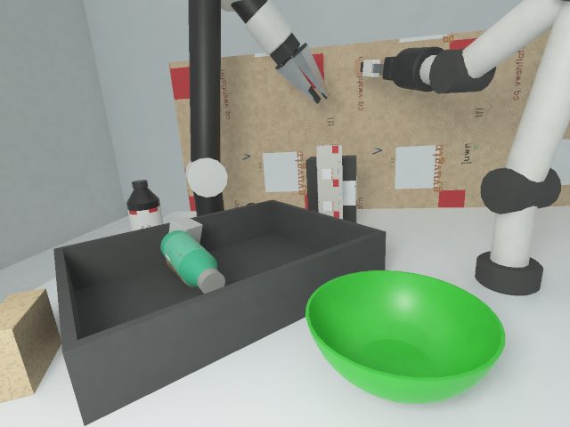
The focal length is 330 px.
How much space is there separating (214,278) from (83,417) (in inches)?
6.68

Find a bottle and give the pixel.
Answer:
(191, 261)

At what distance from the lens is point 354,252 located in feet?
1.460

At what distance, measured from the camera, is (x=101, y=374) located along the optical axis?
279 mm

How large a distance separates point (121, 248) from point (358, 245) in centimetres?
38.4

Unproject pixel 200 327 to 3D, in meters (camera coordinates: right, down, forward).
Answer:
(-0.084, 0.115, 0.327)

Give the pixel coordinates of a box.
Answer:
[329,180]

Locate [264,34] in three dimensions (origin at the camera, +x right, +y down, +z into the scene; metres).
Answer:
(-0.043, -0.366, 0.666)

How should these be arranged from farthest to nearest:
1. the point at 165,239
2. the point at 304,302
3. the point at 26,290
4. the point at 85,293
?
1. the point at 26,290
2. the point at 85,293
3. the point at 165,239
4. the point at 304,302

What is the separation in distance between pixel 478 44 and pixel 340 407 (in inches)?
17.94

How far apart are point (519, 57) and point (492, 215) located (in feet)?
1.390

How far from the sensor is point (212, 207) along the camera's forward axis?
0.721 m

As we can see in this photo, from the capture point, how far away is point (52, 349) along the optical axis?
0.367 metres

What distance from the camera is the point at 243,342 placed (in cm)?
36.2

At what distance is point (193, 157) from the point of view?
2.281 feet

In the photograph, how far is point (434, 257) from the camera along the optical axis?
1.825 ft

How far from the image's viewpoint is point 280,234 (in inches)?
27.39

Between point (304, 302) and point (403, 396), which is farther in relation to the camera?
point (304, 302)

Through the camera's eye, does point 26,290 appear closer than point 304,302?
No

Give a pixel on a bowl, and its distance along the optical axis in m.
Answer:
(404, 334), 0.358 m
